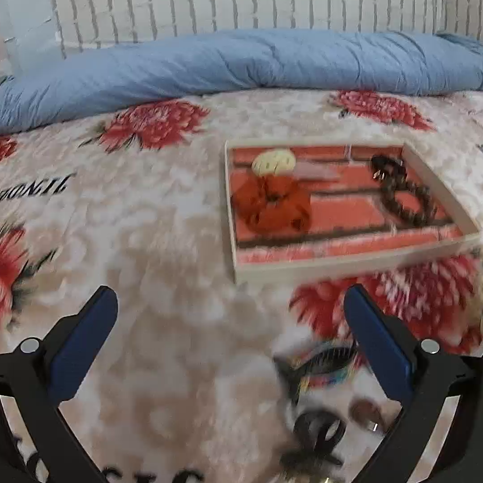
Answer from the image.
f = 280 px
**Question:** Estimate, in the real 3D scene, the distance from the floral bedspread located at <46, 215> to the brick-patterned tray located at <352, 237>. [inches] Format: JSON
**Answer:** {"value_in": 17}

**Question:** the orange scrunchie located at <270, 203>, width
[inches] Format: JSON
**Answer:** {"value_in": 4}

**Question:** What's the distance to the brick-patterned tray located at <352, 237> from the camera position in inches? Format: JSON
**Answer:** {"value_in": 12}

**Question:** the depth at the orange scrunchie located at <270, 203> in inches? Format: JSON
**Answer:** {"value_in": 12}

